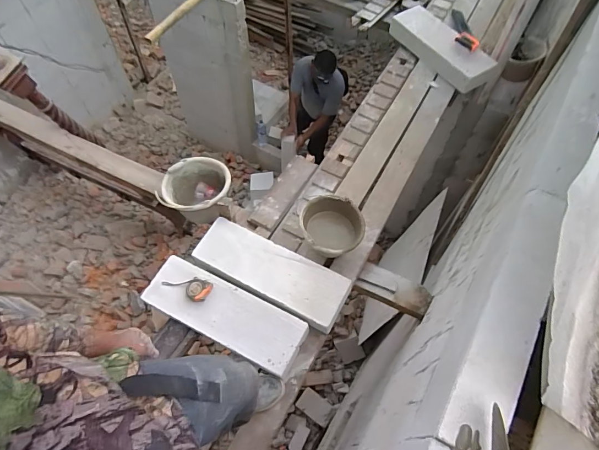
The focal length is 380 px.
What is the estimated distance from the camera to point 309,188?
1792 millimetres

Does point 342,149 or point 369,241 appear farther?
point 342,149

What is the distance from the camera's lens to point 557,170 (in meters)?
0.938

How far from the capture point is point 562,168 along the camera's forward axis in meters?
0.932

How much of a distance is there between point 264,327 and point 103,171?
4.279 feet

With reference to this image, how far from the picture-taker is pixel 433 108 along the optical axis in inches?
78.21

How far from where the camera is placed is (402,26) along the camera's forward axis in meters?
2.198

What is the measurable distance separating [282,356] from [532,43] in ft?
7.630

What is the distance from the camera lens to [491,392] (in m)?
0.652

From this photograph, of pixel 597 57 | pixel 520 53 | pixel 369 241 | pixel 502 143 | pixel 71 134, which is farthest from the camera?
pixel 520 53

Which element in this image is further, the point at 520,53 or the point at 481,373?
the point at 520,53

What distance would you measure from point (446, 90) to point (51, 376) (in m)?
2.165

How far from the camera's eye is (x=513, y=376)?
674 millimetres

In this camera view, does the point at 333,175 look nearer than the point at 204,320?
No

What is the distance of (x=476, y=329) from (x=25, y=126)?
2.368 m

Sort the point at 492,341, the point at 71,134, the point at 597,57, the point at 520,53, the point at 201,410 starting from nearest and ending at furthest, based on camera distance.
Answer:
the point at 201,410 → the point at 492,341 → the point at 597,57 → the point at 71,134 → the point at 520,53

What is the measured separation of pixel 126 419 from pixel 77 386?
0.072 metres

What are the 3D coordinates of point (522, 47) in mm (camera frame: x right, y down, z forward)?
(1381, -1099, 2345)

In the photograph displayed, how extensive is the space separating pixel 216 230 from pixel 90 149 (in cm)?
96.8

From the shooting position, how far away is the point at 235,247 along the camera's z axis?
59.29 inches

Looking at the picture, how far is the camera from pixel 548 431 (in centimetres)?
59.2

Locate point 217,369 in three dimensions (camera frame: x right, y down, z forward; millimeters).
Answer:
(-162, 286, 746)

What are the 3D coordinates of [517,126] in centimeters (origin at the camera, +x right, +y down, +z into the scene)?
(98.3, -44.6, 170.6)
